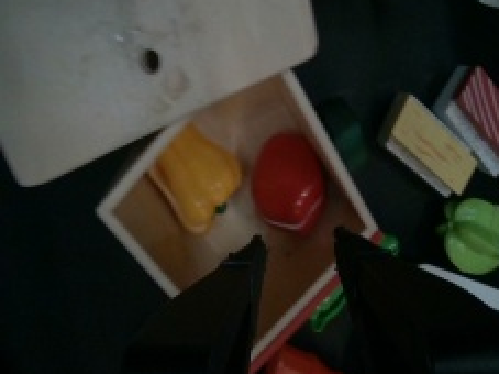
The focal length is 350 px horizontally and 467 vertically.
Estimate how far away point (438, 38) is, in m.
0.275
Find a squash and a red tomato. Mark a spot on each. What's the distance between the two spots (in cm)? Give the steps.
Squash: pixel (198, 177), depth ≈ 23.0 cm
Red tomato: pixel (286, 181), depth ≈ 23.6 cm
Gap in the image plane ≈ 5.9 cm
Depth gap = 23.6 - 23.0 = 0.6 cm
Total distance = √(gap in the image plane² + depth gap²) = √(5.9² + 0.6²) = 5.9 cm
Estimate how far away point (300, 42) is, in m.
0.166
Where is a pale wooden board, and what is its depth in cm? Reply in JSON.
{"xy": [132, 9], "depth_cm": 15.0}
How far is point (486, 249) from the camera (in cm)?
28.6
